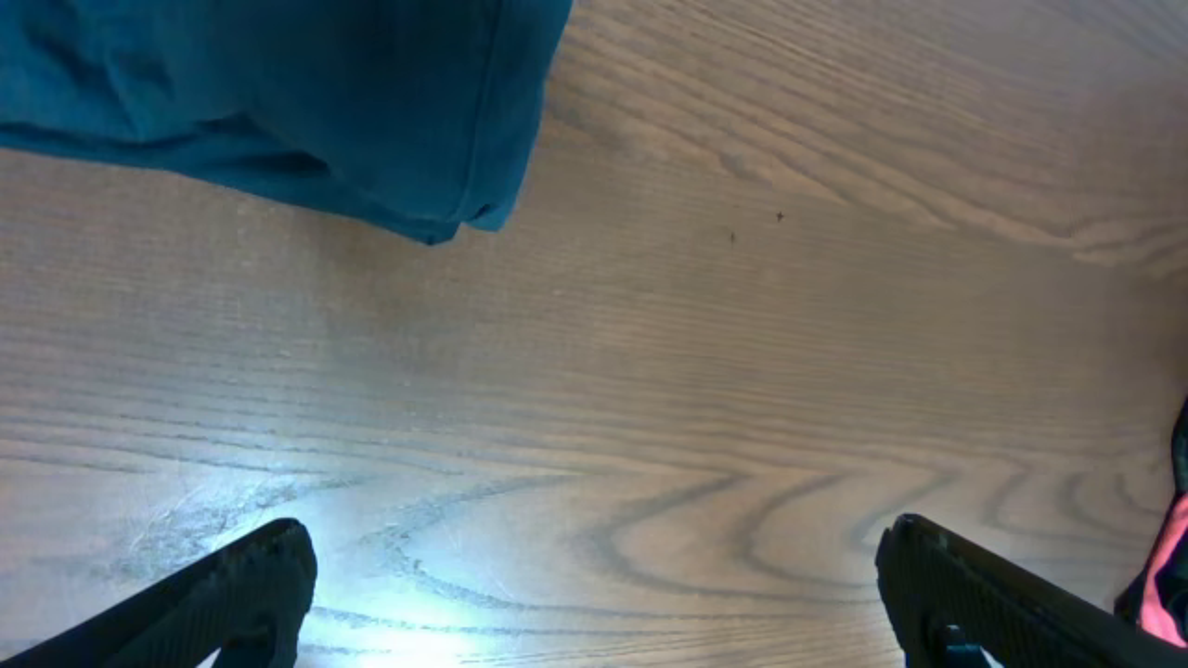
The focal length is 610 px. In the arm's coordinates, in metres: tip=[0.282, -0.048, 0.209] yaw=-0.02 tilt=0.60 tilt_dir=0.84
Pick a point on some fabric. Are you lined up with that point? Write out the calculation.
Fabric: pixel (348, 108)
Spot straight below the gripper: (414, 394)
Error right in the image: about -0.034 m
Error up in the image: about 0.106 m
Image right, in the arm's axes = (cos(yaw), sin(yaw)) = (cos(-0.02), sin(-0.02)) = (1.000, -0.020)
Image up, in the arm's axes = (-sin(yaw), cos(yaw)) = (0.020, 1.000)
Move = error right * image right + error up * image up = -0.034 * (1.000, -0.020) + 0.106 * (0.020, 1.000) = (-0.032, 0.107) m
New position = tip + move = (0.282, -0.048) + (-0.032, 0.107) = (0.250, 0.059) m
Length of the move = sqrt((-0.032)^2 + 0.107^2) = 0.112 m
Lined up (within 0.02 m)? 0.112 >= 0.02, so no
